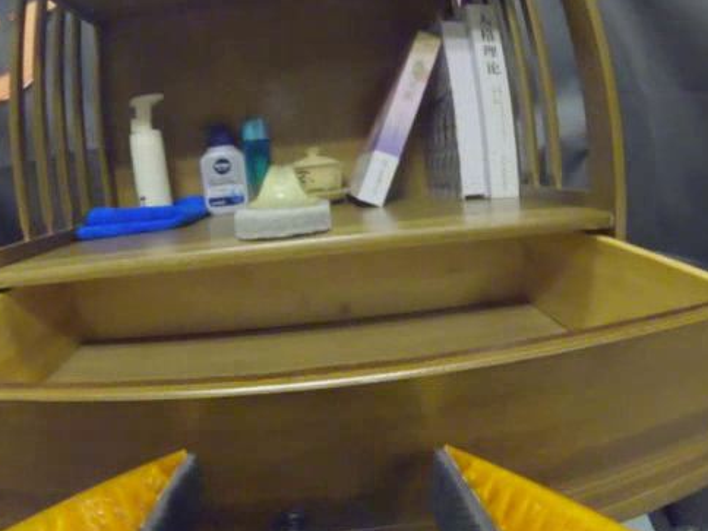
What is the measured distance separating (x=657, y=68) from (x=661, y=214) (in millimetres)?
344

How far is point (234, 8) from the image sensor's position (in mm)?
578

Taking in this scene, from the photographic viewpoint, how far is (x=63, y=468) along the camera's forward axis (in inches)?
5.27

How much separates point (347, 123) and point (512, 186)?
26.4 cm

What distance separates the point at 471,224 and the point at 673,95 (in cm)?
73.8

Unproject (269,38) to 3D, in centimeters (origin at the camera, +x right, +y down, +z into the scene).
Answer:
(-11.5, -37.6, 59.8)

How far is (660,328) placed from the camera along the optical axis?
0.481ft

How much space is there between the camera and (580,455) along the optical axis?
0.508 feet

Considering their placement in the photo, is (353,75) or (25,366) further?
(353,75)

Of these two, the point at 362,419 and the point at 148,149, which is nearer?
the point at 362,419

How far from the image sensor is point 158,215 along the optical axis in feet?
1.65

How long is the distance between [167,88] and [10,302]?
0.43 m

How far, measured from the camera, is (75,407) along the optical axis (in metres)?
0.13

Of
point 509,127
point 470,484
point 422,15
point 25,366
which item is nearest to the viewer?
point 470,484

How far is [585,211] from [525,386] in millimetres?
277

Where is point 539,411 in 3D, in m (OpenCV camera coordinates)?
(0.065, 0.057, 0.147)

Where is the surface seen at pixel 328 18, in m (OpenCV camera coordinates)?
(-0.030, -0.416, 0.600)

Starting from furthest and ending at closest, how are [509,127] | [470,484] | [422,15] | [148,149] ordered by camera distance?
1. [422,15]
2. [148,149]
3. [509,127]
4. [470,484]

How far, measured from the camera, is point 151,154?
0.55 metres

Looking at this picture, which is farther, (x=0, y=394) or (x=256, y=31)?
(x=256, y=31)

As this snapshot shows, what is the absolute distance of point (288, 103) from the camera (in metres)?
0.63

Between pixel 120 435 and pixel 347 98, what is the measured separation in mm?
608

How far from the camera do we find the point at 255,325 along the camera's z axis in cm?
44.6
